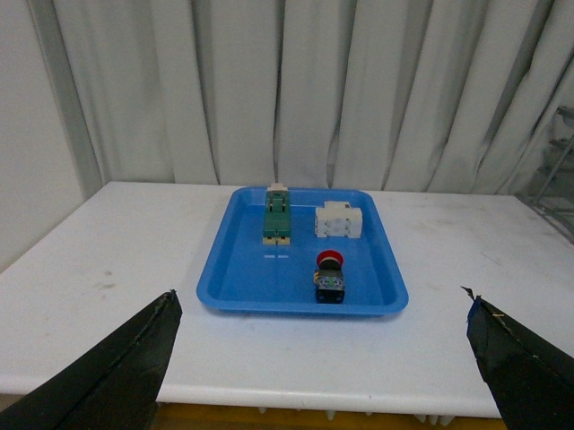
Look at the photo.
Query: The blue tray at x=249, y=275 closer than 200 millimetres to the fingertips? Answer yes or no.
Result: No
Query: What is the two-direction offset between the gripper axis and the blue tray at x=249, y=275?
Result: Left 61 millimetres, down 255 millimetres
